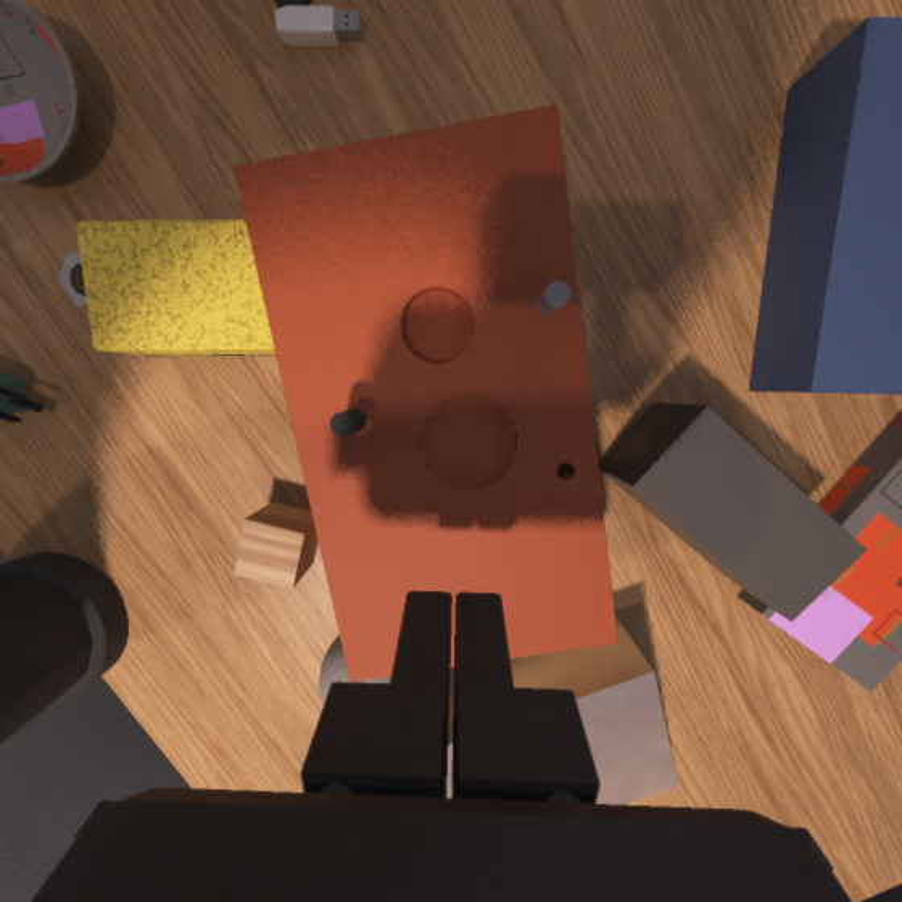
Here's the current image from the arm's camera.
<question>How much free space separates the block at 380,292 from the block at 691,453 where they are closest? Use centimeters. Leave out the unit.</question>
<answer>2.4</answer>
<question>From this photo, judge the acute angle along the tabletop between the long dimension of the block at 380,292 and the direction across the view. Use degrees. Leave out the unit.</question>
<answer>81</answer>
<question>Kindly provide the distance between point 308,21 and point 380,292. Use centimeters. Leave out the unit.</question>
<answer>16.2</answer>
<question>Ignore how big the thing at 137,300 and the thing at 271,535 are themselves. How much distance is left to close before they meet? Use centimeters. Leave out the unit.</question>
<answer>8.6</answer>
